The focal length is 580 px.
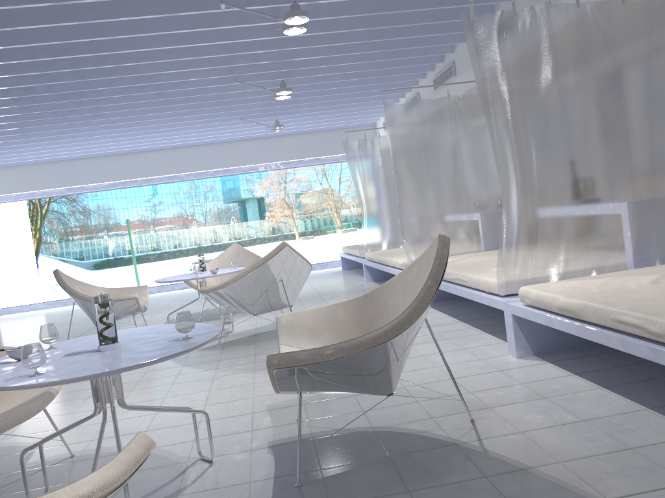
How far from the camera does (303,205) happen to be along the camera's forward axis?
1197 centimetres

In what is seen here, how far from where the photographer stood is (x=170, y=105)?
678 cm

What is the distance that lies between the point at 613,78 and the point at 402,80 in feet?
13.8

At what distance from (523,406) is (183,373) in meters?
2.26

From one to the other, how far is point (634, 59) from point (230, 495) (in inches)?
119

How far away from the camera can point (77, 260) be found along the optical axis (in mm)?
11443

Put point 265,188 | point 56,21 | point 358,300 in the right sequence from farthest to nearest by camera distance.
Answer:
1. point 265,188
2. point 56,21
3. point 358,300

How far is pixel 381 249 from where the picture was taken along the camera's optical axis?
7516 millimetres

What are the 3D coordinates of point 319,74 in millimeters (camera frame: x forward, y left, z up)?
(6287, 138, 1903)

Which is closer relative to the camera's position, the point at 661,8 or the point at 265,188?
the point at 661,8

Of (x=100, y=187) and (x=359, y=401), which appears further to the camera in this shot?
(x=100, y=187)

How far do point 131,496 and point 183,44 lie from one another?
3.77 meters

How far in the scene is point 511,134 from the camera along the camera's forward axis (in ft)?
10.0

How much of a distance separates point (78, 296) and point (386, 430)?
3468mm

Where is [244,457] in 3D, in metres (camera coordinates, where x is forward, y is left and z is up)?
(2.24, 0.34, -0.81)

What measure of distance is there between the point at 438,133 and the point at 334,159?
203 inches

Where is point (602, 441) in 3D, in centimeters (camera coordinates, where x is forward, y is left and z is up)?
(196, -92, -66)

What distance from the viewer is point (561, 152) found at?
3126mm

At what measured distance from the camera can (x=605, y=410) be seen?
222 cm

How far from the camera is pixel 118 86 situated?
18.7ft

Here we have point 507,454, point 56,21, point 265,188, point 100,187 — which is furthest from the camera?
point 265,188

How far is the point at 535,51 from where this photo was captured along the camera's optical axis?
10.2ft

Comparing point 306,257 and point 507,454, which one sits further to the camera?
point 306,257
